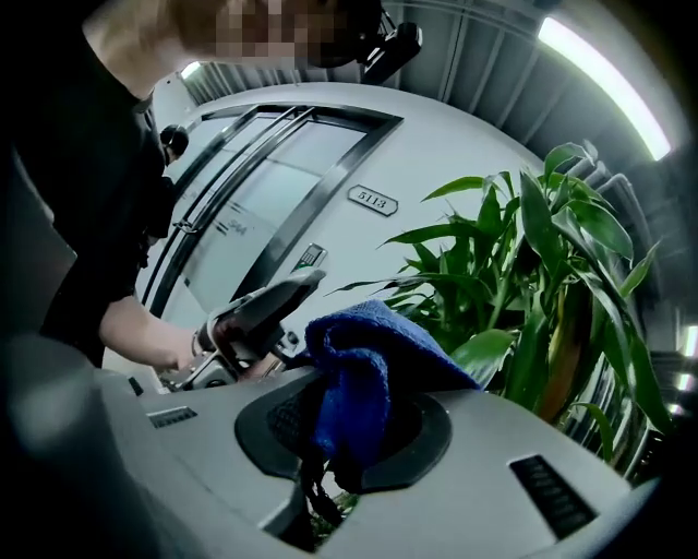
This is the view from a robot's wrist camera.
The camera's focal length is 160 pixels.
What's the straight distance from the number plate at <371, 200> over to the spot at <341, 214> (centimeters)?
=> roughly 16.6 centimeters
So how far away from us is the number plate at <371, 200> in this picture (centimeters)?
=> Somewhere near 77.7 centimeters.
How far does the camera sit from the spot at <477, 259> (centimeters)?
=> I'd say 27.8 centimeters.
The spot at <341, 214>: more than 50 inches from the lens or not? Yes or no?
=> No.
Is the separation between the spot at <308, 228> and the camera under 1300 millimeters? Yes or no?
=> Yes.
